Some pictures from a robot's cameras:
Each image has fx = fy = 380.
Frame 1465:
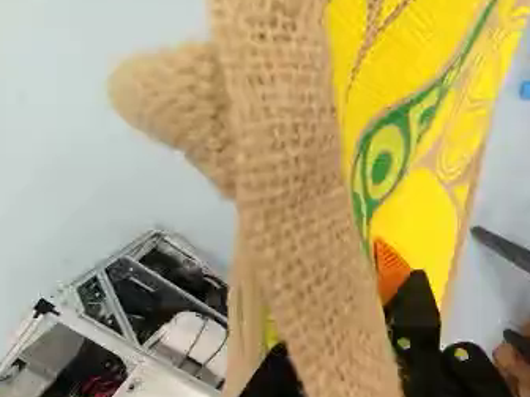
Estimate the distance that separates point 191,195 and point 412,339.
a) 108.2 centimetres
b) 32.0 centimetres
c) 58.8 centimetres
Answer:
a
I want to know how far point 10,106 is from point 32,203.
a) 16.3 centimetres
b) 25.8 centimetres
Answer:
b
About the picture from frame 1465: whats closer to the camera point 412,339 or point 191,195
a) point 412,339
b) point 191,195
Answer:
a
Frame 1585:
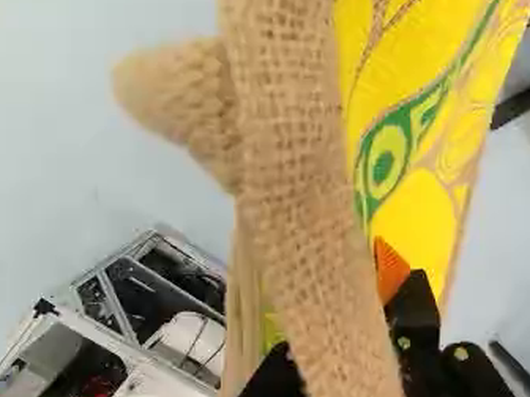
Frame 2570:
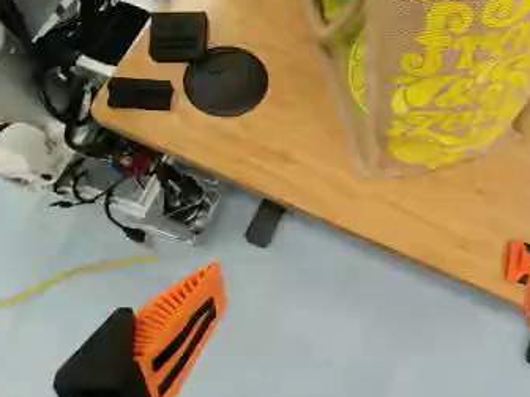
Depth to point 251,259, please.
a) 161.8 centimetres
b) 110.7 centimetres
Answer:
b
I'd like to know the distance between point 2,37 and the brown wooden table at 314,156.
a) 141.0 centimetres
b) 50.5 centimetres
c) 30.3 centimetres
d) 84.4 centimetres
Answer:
b
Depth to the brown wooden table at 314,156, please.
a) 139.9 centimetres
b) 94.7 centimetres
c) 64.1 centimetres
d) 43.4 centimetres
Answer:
d
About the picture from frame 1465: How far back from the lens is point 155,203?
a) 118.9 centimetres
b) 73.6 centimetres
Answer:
a
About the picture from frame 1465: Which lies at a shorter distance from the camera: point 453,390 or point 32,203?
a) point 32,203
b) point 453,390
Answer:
b
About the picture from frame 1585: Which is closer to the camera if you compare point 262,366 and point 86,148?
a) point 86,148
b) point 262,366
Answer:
b
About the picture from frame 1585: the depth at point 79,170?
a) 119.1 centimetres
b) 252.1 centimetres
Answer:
a
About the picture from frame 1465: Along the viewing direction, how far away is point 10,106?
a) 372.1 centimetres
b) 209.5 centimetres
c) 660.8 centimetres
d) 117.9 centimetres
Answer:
d
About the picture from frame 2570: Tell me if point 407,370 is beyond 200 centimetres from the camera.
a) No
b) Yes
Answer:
a
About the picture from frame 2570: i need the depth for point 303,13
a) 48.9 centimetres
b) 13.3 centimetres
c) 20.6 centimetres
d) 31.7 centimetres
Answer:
a
